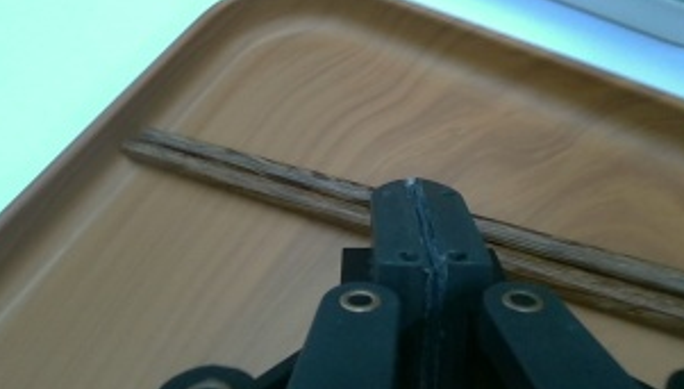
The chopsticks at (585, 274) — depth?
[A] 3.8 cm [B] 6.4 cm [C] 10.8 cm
C
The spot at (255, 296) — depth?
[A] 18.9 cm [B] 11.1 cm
B
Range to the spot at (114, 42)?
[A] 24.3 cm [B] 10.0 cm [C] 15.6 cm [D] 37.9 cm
C
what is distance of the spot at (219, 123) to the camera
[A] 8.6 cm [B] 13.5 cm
B
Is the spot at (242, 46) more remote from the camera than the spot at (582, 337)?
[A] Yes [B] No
A
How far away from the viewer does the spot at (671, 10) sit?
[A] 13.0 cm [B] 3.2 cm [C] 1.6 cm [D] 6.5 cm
A
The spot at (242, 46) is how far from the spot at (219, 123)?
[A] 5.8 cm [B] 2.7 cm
B
